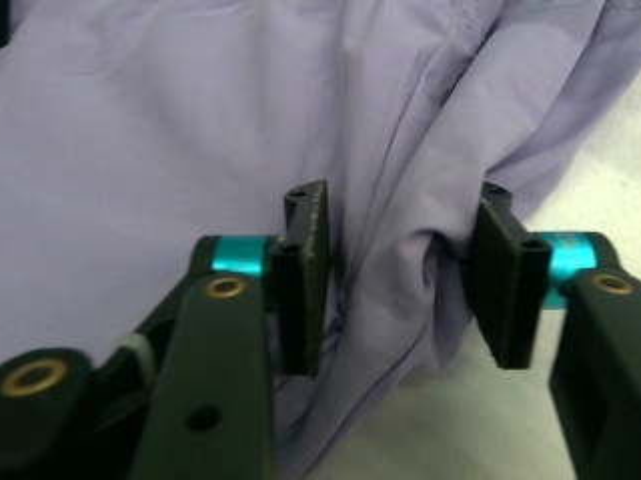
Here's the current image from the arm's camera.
| which farther the point at (109, 327) or the point at (9, 159) | point at (9, 159) |
| range to the point at (527, 111) (inches) | 3.8 |
| the point at (291, 85) observed depth (inches) | 4.7 |
| distance from camera to the point at (615, 159) (inches) | 4.5 |
